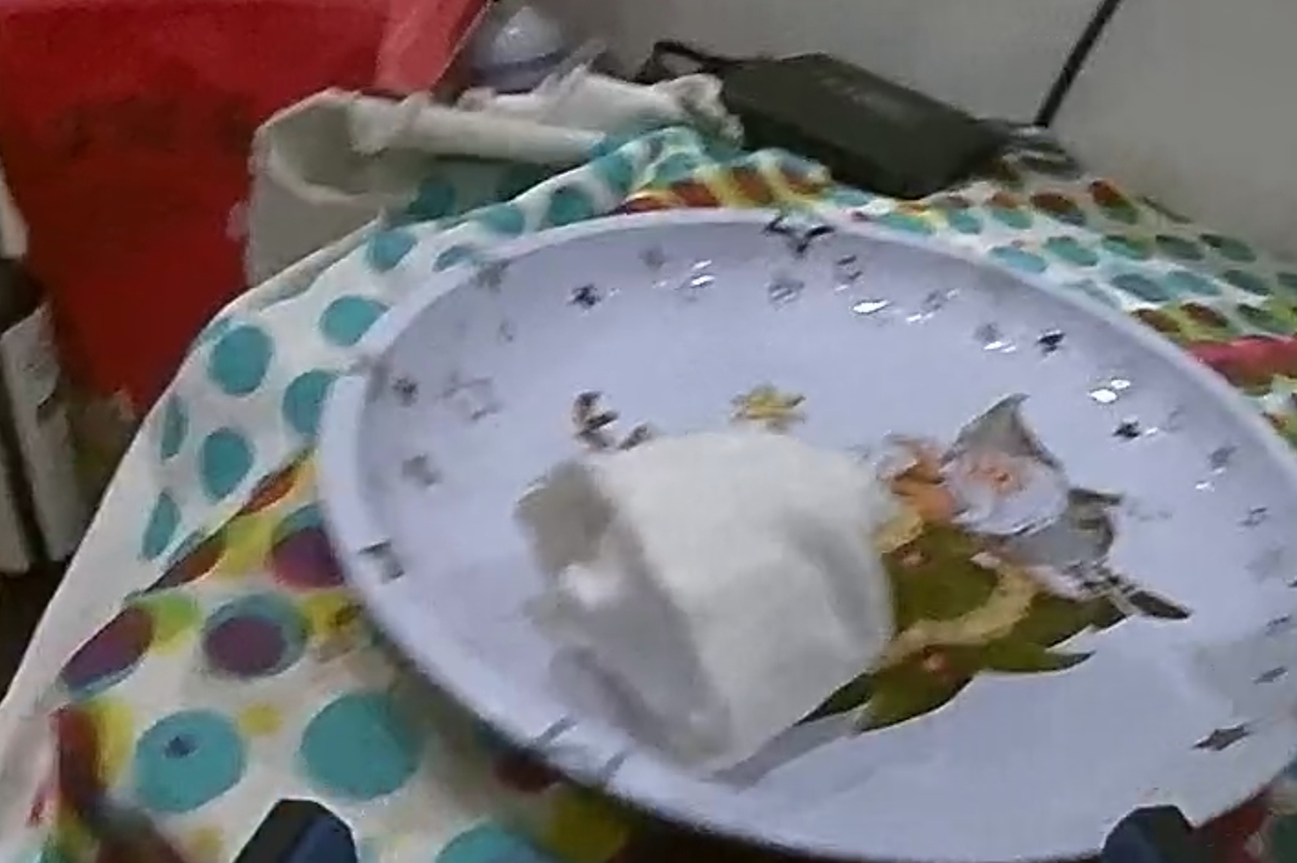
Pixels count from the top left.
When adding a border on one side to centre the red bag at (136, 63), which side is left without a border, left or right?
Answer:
Right
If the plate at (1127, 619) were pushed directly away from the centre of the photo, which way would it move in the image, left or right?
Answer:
Right
